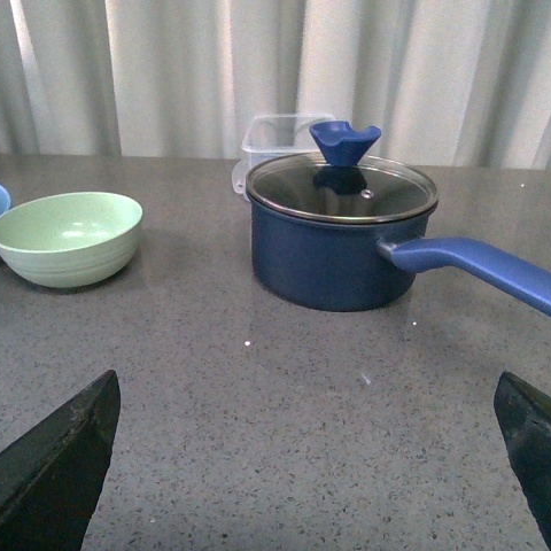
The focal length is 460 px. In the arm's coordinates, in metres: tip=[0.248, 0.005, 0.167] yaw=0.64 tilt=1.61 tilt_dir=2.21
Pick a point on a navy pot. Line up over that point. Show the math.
Navy pot: at (336, 247)
Spot straight below the gripper: below the picture
Error right in the picture ≈ 0.048 m
Error up in the picture ≈ 0.247 m
Picture right, in the arm's axes = (cos(yaw), sin(yaw)) = (cos(0.64), sin(0.64)) = (0.802, 0.597)
Picture up, in the arm's axes = (-sin(yaw), cos(yaw)) = (-0.597, 0.802)
Move = error right × picture right + error up × picture up = 0.048 × (0.802, 0.597) + 0.247 × (-0.597, 0.802) = (-0.109, 0.227) m
Goal = tip + move = (0.248, 0.005) + (-0.109, 0.227) = (0.139, 0.232) m
Distance to move = √((-0.109)² + 0.227²) = 0.252 m
Lined up already (within 0.02 m)? 0.252 ≥ 0.02, so no
